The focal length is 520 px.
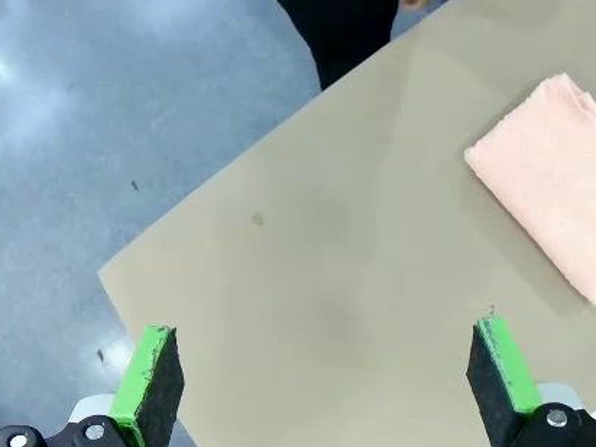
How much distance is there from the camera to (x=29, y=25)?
227.7 centimetres

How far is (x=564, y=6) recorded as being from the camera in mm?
732

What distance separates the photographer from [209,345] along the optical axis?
71.5cm

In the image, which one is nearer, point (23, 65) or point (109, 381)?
point (109, 381)

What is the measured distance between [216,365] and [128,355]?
1.114m

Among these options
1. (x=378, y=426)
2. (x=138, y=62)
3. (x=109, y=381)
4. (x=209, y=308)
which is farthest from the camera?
(x=138, y=62)

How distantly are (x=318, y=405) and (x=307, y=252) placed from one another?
0.681 ft

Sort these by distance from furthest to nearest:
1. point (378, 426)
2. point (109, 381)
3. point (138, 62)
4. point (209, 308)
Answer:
point (138, 62), point (109, 381), point (209, 308), point (378, 426)

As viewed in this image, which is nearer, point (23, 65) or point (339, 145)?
point (339, 145)

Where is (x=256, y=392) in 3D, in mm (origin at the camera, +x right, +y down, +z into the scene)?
(-57, 227, 681)

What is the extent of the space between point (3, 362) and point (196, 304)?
1526mm

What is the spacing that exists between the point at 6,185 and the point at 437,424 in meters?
2.033

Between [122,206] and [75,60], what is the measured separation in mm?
792

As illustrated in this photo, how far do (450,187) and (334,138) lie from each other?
0.183m

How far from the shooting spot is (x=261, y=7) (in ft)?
6.394

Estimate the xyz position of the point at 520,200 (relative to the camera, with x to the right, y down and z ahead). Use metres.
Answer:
(0.278, -0.027, 0.619)

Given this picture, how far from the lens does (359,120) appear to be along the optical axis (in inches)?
29.77

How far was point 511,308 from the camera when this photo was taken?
0.635 metres

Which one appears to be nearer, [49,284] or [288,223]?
[288,223]

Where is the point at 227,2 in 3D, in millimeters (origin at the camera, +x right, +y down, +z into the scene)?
(-295, -896, 2000)

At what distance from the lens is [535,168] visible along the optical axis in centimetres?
61.9

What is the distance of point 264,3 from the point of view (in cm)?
195.6

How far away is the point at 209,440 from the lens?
678 millimetres
